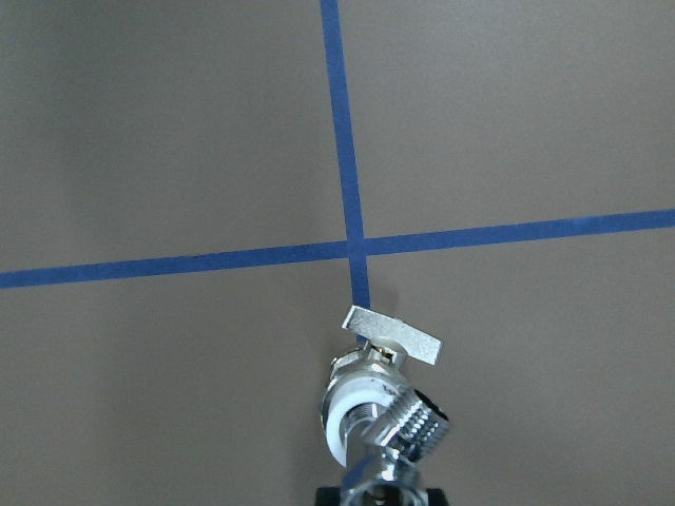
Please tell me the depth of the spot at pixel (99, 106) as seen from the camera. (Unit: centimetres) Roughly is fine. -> 29 cm
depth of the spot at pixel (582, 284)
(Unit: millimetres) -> 274 mm
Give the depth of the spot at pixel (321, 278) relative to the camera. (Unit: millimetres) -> 283 mm
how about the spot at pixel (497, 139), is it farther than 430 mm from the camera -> no
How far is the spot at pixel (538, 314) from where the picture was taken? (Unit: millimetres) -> 276 mm
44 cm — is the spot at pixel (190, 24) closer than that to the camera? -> yes
